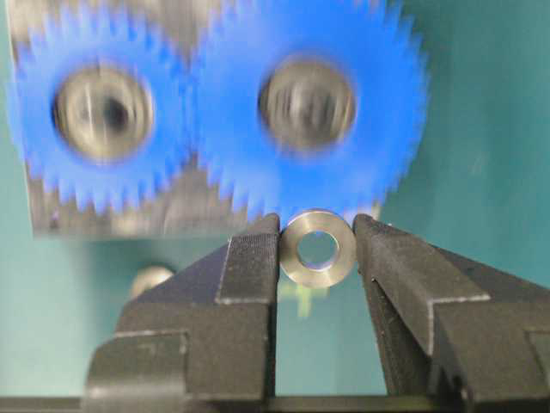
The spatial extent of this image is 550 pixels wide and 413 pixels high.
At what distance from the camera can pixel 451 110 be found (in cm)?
26.0

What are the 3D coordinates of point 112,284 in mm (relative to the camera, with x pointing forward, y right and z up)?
(270, -77, -34)

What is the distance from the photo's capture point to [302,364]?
0.923 ft

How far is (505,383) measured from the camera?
0.073m

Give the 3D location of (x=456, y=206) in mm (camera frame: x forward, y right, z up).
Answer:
(269, 89, 4)

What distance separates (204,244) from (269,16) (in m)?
0.118

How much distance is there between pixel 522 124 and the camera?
26.2cm

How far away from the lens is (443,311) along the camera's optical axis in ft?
0.291

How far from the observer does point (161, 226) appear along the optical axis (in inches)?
9.65

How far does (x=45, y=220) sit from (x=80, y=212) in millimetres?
15

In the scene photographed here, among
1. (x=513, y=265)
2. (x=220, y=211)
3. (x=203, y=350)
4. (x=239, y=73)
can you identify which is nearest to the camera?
(x=203, y=350)

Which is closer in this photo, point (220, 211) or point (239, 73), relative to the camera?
point (239, 73)

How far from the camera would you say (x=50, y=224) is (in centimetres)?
23.8

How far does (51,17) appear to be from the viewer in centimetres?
22.4

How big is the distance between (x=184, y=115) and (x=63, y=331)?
141mm

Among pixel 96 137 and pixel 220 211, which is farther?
pixel 220 211

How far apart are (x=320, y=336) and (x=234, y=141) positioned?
0.412 feet

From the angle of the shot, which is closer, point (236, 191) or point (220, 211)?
point (236, 191)

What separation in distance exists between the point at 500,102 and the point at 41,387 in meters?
0.261

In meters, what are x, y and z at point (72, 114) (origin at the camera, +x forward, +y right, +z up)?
(0.193, -0.069, 0.034)

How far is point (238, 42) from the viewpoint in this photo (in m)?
0.190

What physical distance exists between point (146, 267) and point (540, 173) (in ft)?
0.637

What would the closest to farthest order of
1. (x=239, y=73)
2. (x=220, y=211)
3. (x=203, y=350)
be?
(x=203, y=350) → (x=239, y=73) → (x=220, y=211)
